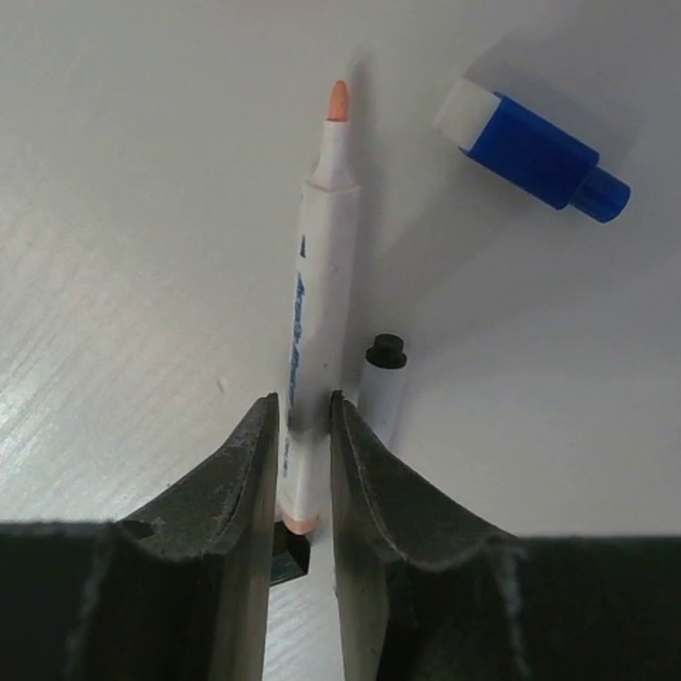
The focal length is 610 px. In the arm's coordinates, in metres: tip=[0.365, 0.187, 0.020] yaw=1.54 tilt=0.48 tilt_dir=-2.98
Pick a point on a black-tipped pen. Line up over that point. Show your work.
Black-tipped pen: at (386, 371)
Where the gripper would land: (303, 409)
Error right in the image ≈ 0.020 m
Error up in the image ≈ 0.012 m
Image right, in the arm's axes = (cos(yaw), sin(yaw)) = (cos(1.54), sin(1.54)) = (0.031, 1.000)
Image up, in the arm's axes = (-sin(yaw), cos(yaw)) = (-1.000, 0.031)
Move = error right × image right + error up × image up = 0.020 × (0.031, 1.000) + 0.012 × (-1.000, 0.031) = (-0.011, 0.020) m
Goal = tip + move = (0.365, 0.187) + (-0.011, 0.020) = (0.354, 0.207) m
Length of the move = √((-0.011)² + 0.020²) = 0.023 m
Lined up before moving (within 0.02 m)? 0.023 ≥ 0.02, so no
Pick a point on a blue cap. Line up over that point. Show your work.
Blue cap: at (535, 149)
Where the gripper would land: (303, 409)
Error right in the image ≈ 0.045 m
Error up in the image ≈ 0.062 m
Image right, in the arm's axes = (cos(yaw), sin(yaw)) = (cos(1.54), sin(1.54)) = (0.031, 1.000)
Image up, in the arm's axes = (-sin(yaw), cos(yaw)) = (-1.000, 0.031)
Move = error right × image right + error up × image up = 0.045 × (0.031, 1.000) + 0.062 × (-1.000, 0.031) = (-0.061, 0.047) m
Goal = tip + move = (0.365, 0.187) + (-0.061, 0.047) = (0.304, 0.234) m
Length of the move = √((-0.061)² + 0.047²) = 0.077 m
Lined up before moving (within 0.02 m)? 0.077 ≥ 0.02, so no
